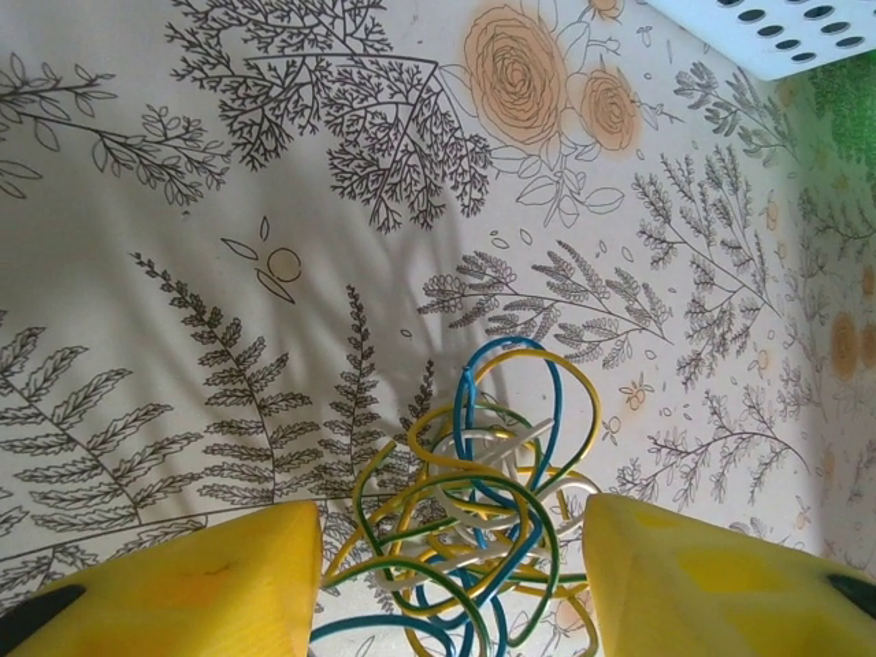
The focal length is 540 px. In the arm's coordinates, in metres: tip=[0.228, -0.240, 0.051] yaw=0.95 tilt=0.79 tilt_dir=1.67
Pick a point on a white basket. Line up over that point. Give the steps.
White basket: at (774, 37)
Spot straight below the gripper: (358, 485)
Gap right in the image ~ 0.163 m
Gap up in the image ~ 0.147 m
Image right, in the arm's axes = (cos(yaw), sin(yaw)) = (cos(0.95), sin(0.95)) = (0.582, 0.813)
Image up, in the arm's axes = (-sin(yaw), cos(yaw)) = (-0.813, 0.582)
Move = gap right * image right + gap up * image up = 0.163 * (0.582, 0.813) + 0.147 * (-0.813, 0.582) = (-0.025, 0.218) m
Target = tip + move = (0.228, -0.240) + (-0.025, 0.218) = (0.203, -0.022) m
Distance to move = sqrt((-0.025)**2 + 0.218**2) = 0.219 m
Already lined up (within 0.02 m)? 0.219 >= 0.02, so no
